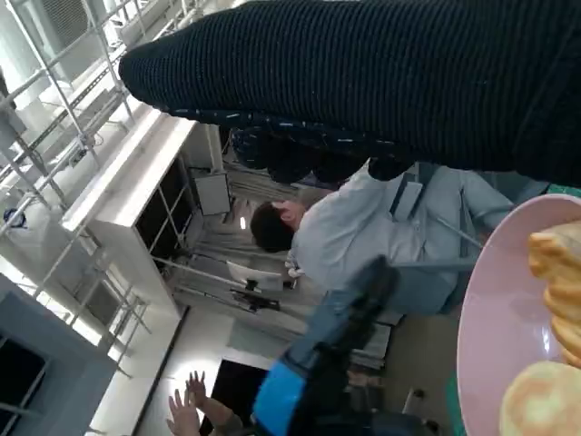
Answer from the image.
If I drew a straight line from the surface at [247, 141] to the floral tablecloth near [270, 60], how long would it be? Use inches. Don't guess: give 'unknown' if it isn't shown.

unknown

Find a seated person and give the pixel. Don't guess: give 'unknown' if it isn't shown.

[363, 232]

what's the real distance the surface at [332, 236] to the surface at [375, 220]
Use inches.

5.3

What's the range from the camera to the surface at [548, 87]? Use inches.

2.8

